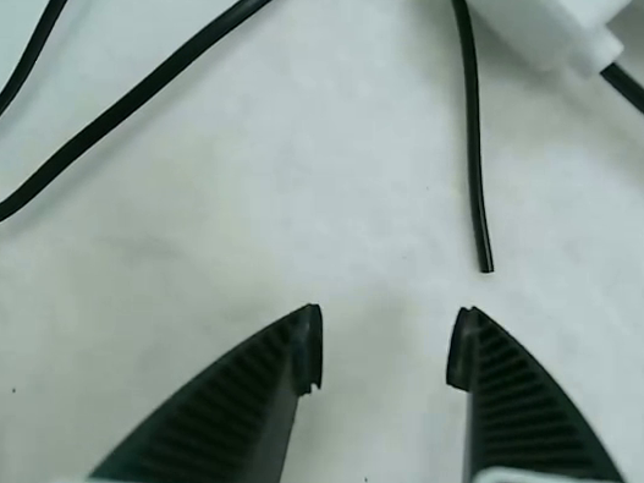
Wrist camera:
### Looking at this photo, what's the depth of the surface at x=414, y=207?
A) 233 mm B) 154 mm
B)

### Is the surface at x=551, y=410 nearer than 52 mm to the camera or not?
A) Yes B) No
B)

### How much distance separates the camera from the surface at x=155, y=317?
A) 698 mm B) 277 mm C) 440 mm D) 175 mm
D)

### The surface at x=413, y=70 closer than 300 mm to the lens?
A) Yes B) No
A)

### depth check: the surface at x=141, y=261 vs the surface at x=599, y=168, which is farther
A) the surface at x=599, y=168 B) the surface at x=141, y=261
B)

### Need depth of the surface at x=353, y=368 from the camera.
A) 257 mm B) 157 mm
B)

